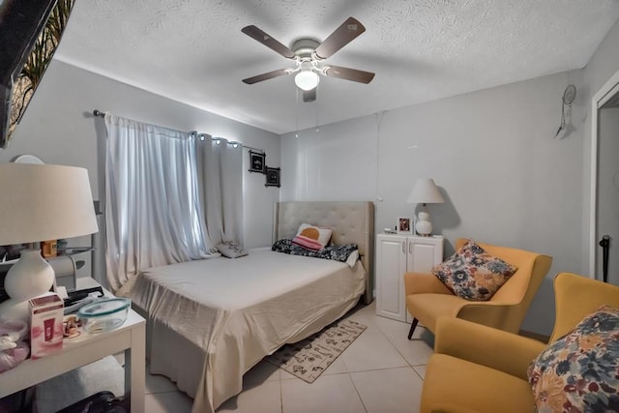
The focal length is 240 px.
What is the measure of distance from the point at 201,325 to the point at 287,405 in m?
0.74

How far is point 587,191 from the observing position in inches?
77.8

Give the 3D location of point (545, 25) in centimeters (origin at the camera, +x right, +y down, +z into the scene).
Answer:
(152, -117, 157)

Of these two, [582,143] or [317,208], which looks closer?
[582,143]

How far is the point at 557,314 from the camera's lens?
1229mm

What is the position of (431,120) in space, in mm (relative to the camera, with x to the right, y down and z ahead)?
(1404, -988, 2797)

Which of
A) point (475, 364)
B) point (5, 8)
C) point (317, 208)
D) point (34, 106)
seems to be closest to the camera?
point (5, 8)

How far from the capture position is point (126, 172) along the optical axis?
239 centimetres

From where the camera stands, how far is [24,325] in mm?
878

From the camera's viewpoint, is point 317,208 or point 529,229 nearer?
point 529,229

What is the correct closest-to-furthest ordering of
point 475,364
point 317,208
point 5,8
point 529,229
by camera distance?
point 5,8
point 475,364
point 529,229
point 317,208

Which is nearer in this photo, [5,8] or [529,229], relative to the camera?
[5,8]

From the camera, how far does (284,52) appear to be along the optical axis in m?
1.55

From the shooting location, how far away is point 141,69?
215 centimetres

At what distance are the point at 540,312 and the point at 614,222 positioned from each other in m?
1.01

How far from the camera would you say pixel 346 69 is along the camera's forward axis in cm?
169

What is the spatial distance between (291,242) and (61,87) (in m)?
2.75

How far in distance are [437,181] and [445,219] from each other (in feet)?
1.41

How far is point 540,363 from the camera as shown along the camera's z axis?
3.39 ft

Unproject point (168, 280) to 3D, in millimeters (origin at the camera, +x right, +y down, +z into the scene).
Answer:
(-1167, 618, 2021)

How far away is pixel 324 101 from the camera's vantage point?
111 inches

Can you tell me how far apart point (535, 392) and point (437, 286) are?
4.21 ft

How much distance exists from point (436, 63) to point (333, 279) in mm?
2136
